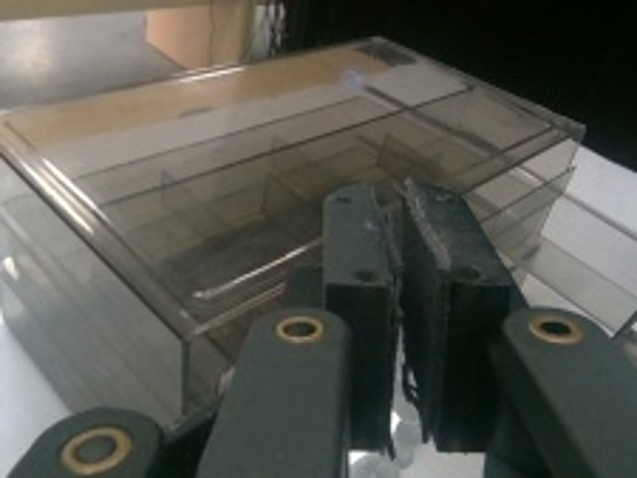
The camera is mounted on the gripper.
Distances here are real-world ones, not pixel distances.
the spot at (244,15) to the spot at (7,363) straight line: 173.0 cm
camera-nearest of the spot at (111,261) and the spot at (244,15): the spot at (111,261)
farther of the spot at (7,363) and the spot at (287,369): the spot at (7,363)
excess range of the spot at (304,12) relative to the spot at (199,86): 125.2 cm
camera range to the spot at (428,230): 9.2 cm
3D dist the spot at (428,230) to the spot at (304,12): 154.9 cm
